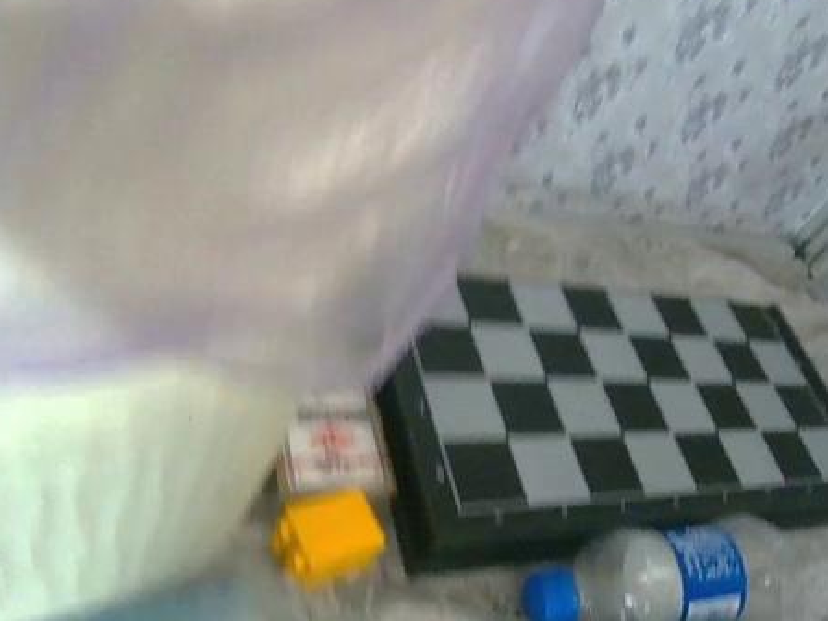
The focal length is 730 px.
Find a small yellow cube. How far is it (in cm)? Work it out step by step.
Location: (329, 536)
Edges: (275, 556), (375, 518)
Span in pixels = √((375 − 275)² + (556 − 518)²) = 107 px
True span ≈ 4.9 cm
Depth = focal length × true span / span in pixels = 730 × 4.9 / 107 = 33.4 cm
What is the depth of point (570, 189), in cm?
63.1
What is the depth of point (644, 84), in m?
0.56
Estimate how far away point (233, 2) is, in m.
0.08
